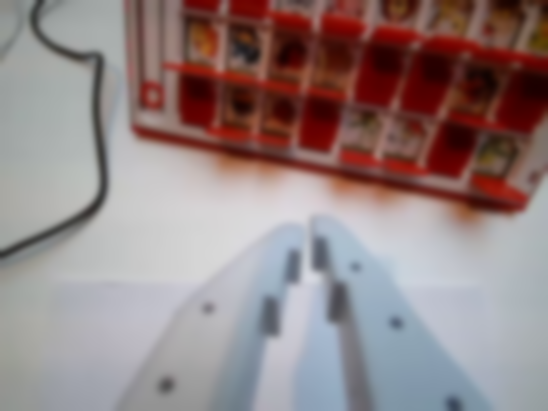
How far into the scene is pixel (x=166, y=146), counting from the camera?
9.8 inches
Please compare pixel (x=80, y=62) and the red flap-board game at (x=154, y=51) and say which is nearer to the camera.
the red flap-board game at (x=154, y=51)
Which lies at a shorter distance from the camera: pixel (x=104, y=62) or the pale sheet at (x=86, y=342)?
the pale sheet at (x=86, y=342)
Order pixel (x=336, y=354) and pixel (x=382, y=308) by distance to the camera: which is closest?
pixel (x=382, y=308)
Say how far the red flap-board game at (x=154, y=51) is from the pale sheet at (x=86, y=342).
8.0 inches
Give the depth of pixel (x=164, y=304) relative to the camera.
7.8 inches
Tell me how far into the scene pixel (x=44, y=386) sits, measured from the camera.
6.9 inches
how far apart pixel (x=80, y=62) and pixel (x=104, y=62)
0.9 inches
